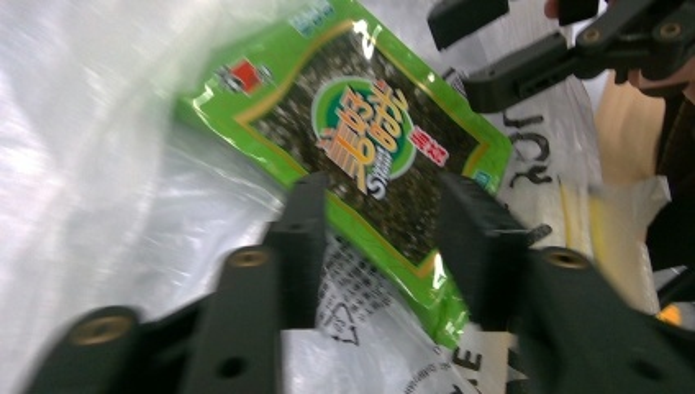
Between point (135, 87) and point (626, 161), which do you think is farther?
point (626, 161)

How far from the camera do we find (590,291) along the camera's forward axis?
63mm

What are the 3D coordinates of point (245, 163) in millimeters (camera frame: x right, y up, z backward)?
(-42, 14, -146)

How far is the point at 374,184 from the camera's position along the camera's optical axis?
0.490 feet

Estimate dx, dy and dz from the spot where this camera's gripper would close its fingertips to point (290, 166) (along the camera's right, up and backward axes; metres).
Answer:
(-0.031, 0.013, -0.022)

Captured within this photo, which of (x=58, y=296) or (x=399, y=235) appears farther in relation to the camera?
(x=399, y=235)

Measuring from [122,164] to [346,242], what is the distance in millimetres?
88

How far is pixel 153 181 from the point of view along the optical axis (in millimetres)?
131

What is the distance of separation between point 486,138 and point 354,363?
0.127 metres

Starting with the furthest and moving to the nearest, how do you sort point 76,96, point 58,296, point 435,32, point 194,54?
point 435,32 > point 194,54 > point 76,96 > point 58,296

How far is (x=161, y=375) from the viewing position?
6.0 cm

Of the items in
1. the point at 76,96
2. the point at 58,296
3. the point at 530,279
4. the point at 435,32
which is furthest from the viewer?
the point at 435,32

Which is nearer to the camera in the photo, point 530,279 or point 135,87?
point 530,279

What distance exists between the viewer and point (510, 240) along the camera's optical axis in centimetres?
7.7

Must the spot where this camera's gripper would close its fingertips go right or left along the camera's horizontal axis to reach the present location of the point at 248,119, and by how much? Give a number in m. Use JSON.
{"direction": "left", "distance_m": 0.047}

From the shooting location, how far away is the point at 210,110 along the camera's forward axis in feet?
0.413

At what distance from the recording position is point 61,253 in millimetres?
114

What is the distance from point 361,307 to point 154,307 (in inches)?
2.84

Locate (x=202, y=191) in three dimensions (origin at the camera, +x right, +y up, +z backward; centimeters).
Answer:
(-5.6, 0.2, -13.7)

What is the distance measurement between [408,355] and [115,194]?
0.404 feet

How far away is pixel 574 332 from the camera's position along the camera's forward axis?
55 mm

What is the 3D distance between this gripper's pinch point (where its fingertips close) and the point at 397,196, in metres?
0.042

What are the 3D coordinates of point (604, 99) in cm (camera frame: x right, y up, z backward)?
(21.8, 8.3, -29.9)

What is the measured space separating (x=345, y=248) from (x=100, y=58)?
12.2 cm

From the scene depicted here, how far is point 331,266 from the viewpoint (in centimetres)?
13.8

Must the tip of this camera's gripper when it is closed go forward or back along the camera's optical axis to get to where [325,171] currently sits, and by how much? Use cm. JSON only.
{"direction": "forward", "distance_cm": 3.0}

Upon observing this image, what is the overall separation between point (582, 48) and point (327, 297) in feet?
0.466
